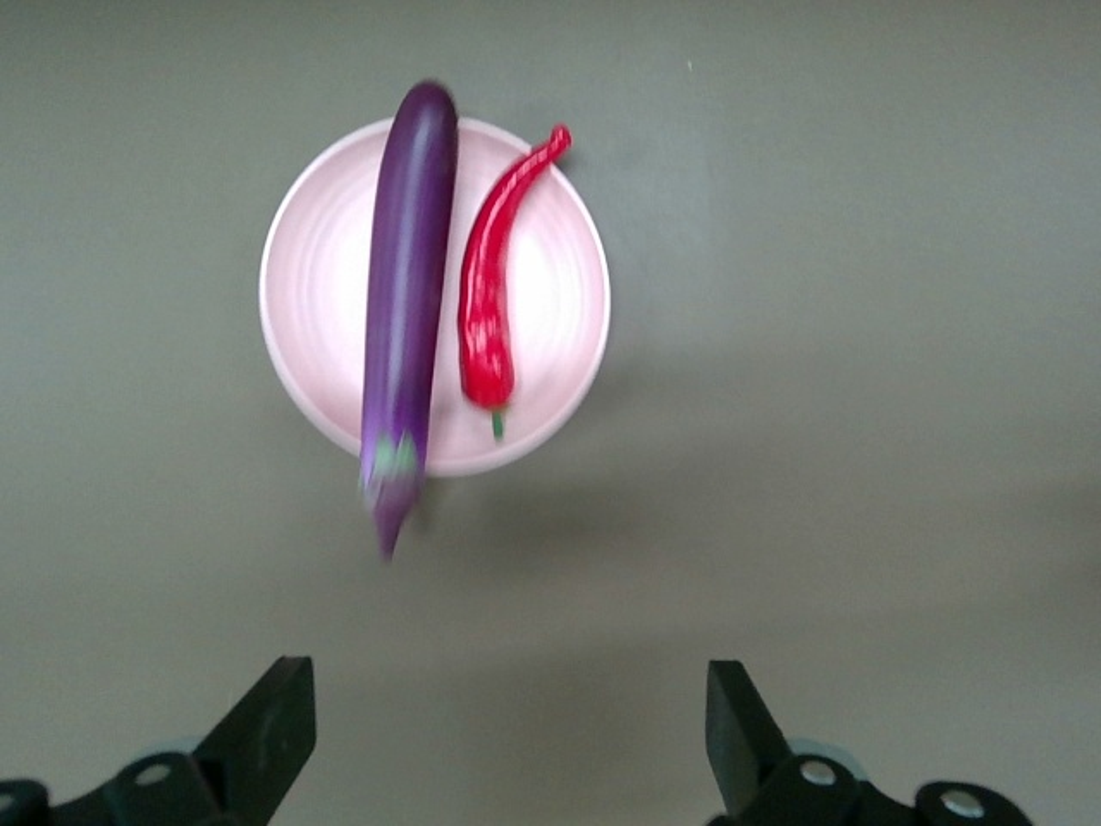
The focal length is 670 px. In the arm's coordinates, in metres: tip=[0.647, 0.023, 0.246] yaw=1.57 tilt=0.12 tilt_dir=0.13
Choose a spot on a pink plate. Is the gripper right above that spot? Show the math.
Pink plate: at (310, 370)
Going straight down, the gripper lands at: (532, 444)
Gap right in the image ≈ -0.128 m
Gap up in the image ≈ 0.047 m
Image right, in the arm's axes = (cos(yaw), sin(yaw)) = (cos(1.57), sin(1.57)) = (0.001, 1.000)
Image up, in the arm's axes = (-sin(yaw), cos(yaw)) = (-1.000, 0.001)
Move = gap right × image right + gap up × image up = -0.128 × (0.001, 1.000) + 0.047 × (-1.000, 0.001) = (-0.047, -0.128) m
Target = tip + move = (0.647, 0.023) + (-0.047, -0.128) = (0.600, -0.105) m
Distance to move = √((-0.047)² + (-0.128)²) = 0.136 m
Lined up (within 0.02 m)? 0.136 ≥ 0.02, so no
